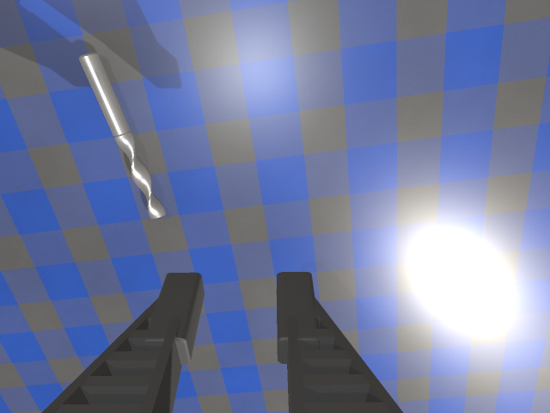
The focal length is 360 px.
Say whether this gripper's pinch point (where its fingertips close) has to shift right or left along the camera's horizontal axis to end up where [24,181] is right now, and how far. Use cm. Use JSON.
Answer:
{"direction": "left", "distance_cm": 11.0}

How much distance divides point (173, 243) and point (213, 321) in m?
0.053

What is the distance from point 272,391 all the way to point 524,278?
15.9cm

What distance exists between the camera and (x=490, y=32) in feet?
0.470

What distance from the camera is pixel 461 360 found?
0.213 m

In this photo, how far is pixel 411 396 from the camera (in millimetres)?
226

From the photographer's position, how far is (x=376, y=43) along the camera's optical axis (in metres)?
0.145

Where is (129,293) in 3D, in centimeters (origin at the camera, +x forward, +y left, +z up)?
(19.7, 8.1, -4.8)

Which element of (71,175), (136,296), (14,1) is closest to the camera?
(14,1)

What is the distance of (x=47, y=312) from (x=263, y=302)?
12.3 cm

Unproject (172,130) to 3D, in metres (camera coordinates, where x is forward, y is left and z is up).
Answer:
(0.161, 0.046, 0.034)

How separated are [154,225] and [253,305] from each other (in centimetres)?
7.0

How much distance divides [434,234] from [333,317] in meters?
0.071

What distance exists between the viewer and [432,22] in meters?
0.142

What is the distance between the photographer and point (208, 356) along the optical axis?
215 millimetres

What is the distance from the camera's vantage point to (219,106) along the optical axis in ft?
0.513

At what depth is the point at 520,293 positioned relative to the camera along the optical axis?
19.3 centimetres

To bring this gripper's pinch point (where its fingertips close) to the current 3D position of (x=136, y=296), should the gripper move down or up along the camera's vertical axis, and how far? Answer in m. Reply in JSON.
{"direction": "down", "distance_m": 0.026}

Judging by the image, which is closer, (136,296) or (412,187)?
(412,187)

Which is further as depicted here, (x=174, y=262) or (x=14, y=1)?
(x=174, y=262)

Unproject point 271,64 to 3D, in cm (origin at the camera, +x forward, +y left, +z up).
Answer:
(14.9, 0.1, 5.9)

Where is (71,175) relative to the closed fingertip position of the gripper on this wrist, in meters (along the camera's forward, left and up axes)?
(0.062, 0.086, 0.038)

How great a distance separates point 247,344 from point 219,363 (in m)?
0.023

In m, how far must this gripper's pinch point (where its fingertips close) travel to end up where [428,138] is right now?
0.110

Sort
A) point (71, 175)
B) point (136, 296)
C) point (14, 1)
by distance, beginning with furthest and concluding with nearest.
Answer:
point (136, 296) → point (71, 175) → point (14, 1)

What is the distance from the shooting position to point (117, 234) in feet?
0.599
